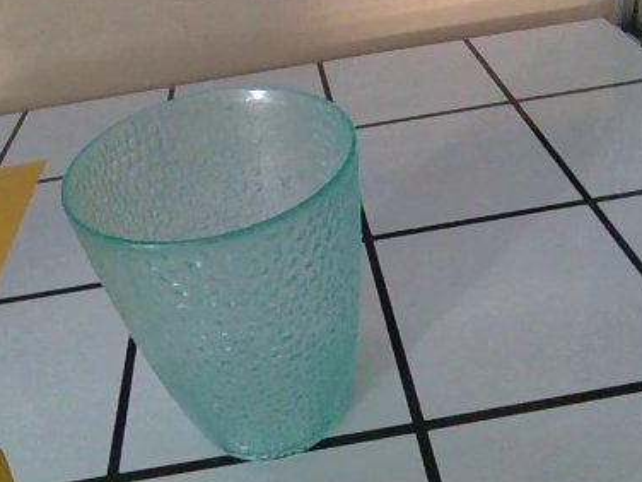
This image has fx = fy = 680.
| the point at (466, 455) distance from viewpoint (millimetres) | 209 |
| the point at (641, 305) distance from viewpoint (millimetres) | 248 |
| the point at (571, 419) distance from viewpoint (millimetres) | 214 |
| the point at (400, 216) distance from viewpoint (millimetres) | 310 |
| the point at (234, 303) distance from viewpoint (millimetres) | 160 |
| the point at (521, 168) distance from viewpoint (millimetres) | 329 |
